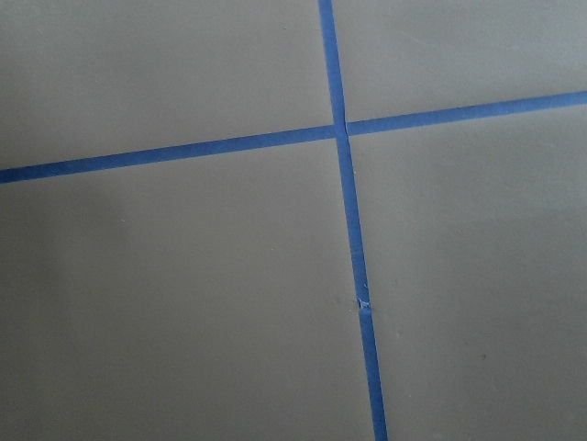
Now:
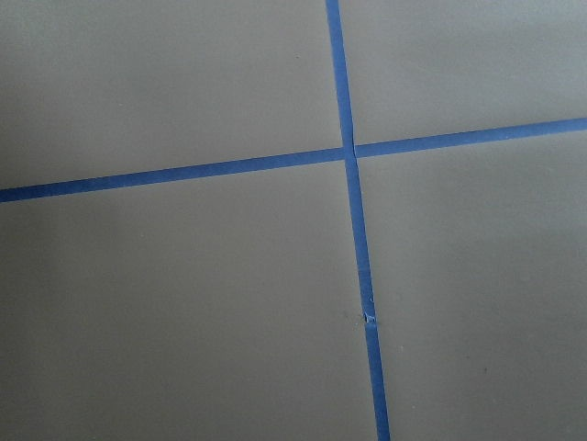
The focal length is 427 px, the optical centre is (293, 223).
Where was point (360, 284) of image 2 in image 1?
[354, 268]
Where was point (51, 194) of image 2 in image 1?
[25, 178]
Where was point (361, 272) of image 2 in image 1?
[355, 256]
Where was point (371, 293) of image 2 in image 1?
[365, 278]
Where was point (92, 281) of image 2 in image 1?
[71, 269]
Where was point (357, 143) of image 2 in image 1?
[348, 120]
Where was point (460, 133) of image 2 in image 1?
[458, 108]
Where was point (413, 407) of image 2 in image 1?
[409, 395]
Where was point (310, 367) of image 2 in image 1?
[302, 355]
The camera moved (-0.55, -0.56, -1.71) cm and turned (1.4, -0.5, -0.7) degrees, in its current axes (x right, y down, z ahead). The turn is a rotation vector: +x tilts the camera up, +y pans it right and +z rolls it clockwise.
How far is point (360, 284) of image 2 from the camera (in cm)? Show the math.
In image 1: (354, 268)
Lens distortion: small
With the camera's turn undone = (354, 268) rotated by (-1.4, 0.5, 0.7) degrees = (357, 279)
Parallax in y = 279 - 284 = -5 px, too small to triangulate
Estimated depth ≈ 34.0 cm
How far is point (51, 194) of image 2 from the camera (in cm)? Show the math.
In image 1: (25, 178)
Lens distortion: small
With the camera's turn undone = (25, 178) rotated by (-1.4, 0.5, 0.7) degrees = (31, 186)
Parallax in x = 31 - 51 = -20 px
Pixels from centre = 31 - 293 = -262 px
Depth = (focal length · move right - pixels from centre · move ahead) / parallax = (427 · (-0.55) - (-262) · (-1.71)) / (-20) = (-234.85 - 448.02) / (-20) = -682.87 / (-20) = 34.1 cm
